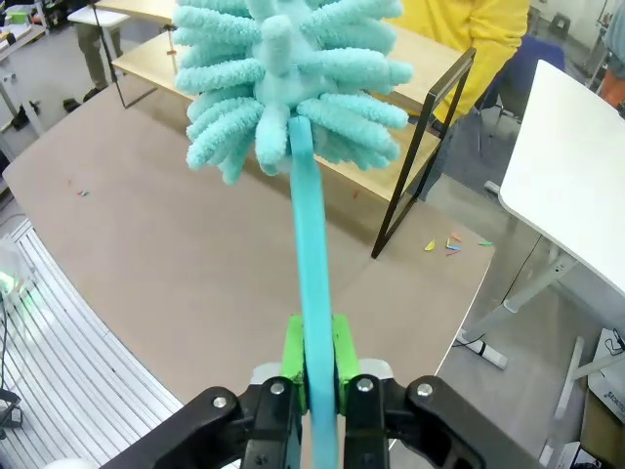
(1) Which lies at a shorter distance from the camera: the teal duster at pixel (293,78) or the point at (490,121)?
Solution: the teal duster at pixel (293,78)
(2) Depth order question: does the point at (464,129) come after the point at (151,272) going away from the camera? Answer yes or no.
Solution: yes
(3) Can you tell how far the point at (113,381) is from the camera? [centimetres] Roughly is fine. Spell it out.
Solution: sixty-three centimetres
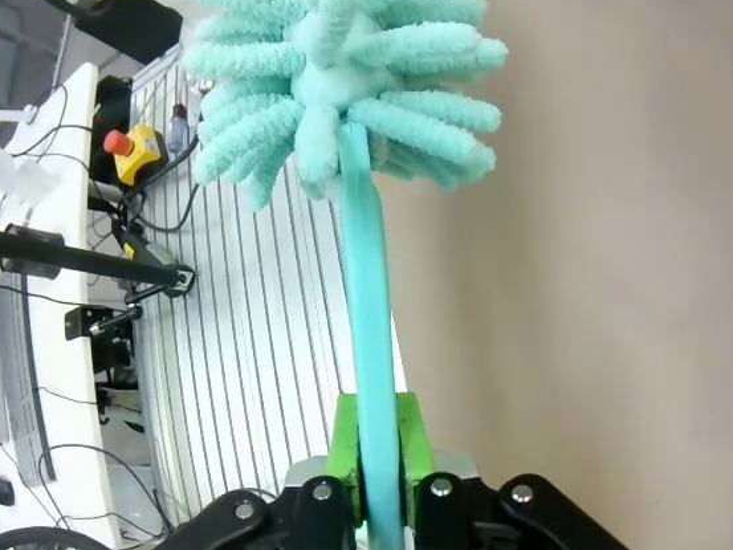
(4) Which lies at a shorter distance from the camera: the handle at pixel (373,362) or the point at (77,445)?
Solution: the handle at pixel (373,362)
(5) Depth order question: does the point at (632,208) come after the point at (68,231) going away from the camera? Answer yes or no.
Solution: no
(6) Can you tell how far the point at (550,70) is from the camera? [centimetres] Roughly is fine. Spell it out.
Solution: thirty-six centimetres
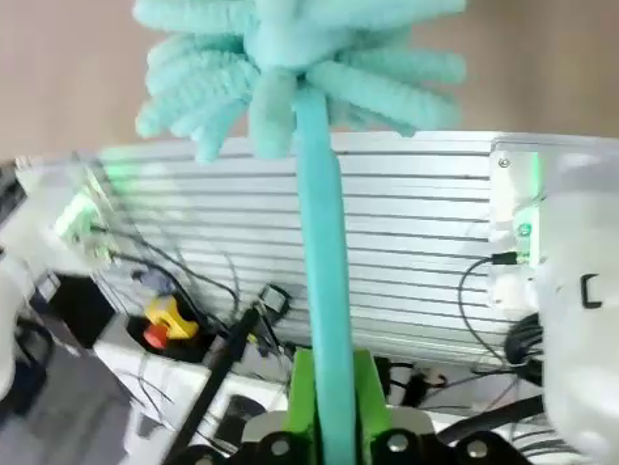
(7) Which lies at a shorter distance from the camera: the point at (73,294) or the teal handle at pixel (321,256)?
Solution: the teal handle at pixel (321,256)
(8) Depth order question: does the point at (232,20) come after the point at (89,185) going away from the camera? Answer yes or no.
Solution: no
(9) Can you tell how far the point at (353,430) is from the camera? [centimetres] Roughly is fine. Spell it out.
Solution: eleven centimetres
